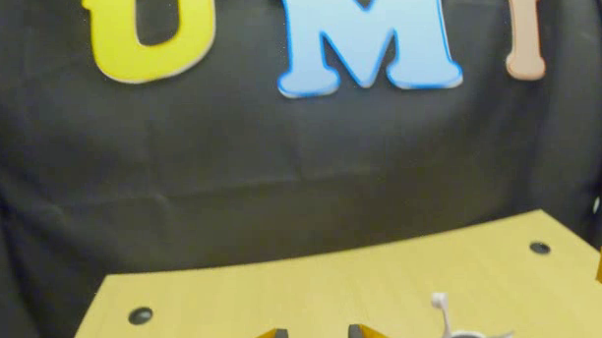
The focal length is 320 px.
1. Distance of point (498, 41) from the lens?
0.618 metres.
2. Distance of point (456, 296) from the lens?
0.488 metres.
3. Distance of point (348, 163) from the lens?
0.680 metres.
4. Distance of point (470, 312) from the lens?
0.436 metres.
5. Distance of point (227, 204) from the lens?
0.681 metres.
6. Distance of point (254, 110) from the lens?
0.634 metres.
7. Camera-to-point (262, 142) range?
0.652 metres.
